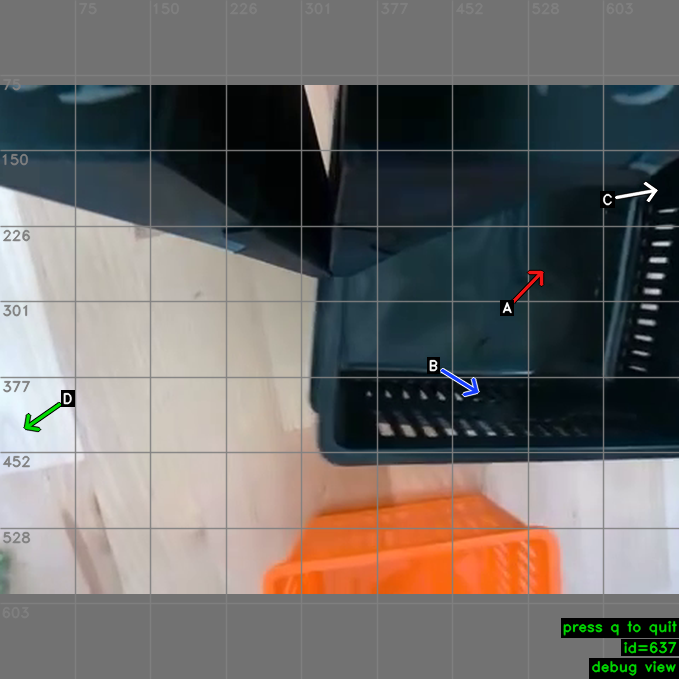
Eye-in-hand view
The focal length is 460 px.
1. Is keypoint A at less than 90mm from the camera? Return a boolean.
False
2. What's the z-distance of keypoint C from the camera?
About 212mm
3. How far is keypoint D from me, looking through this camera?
About 232mm
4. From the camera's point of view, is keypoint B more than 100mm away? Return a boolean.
True
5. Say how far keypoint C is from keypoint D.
About 329mm
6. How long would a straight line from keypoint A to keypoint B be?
About 70mm
